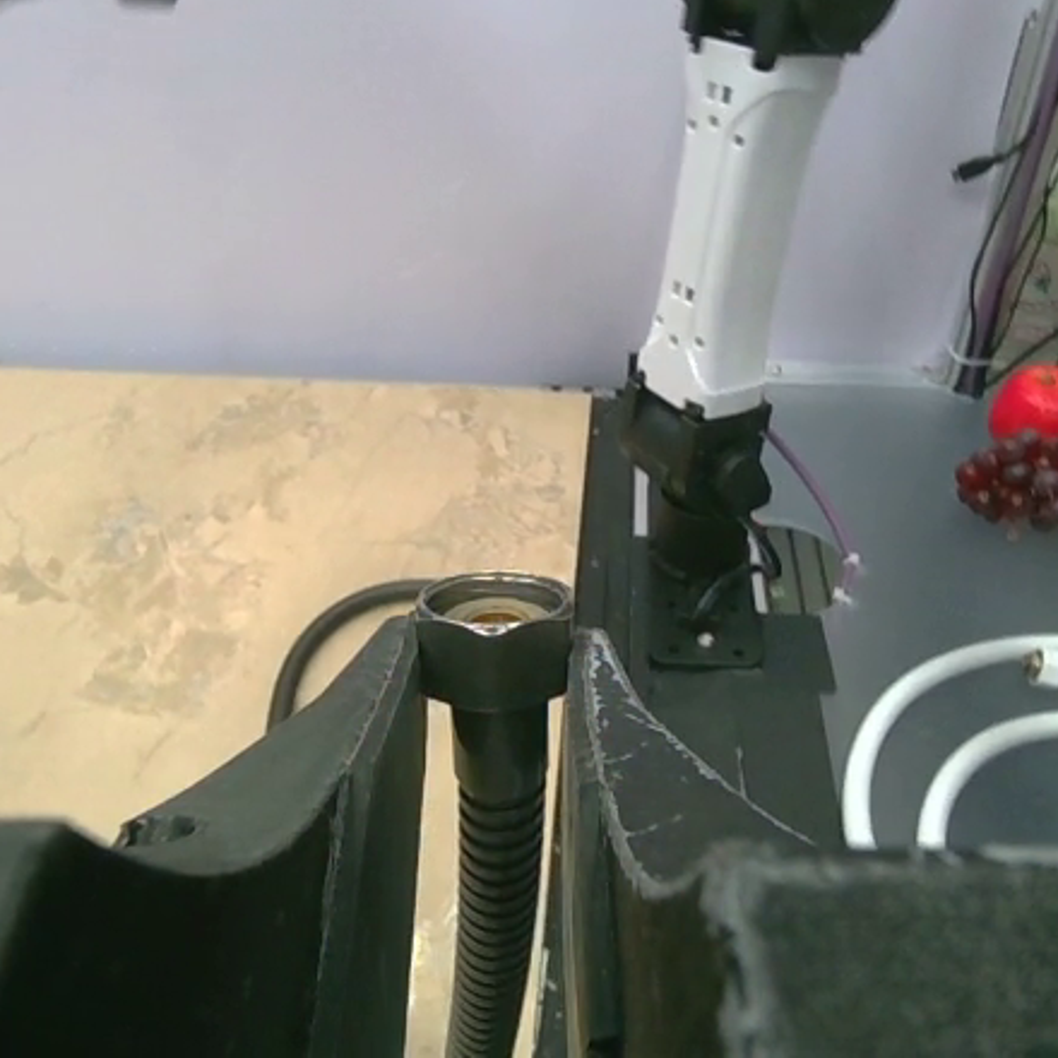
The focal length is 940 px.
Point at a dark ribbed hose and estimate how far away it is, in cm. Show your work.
Position in the image: (496, 840)
Opposite edges: (461, 921), (535, 925)
Apparent size = √((535 − 461)² + (925 − 921)²) = 74 px
Actual size ≈ 1.2 cm
Depth = focal length × actual size / apparent size = 940 × 1.2 / 74 = 15.2 cm
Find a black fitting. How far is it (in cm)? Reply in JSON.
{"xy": [496, 631], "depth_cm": 12.7}
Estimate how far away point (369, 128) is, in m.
0.787
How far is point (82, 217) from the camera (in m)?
0.862
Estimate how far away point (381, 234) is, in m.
0.842
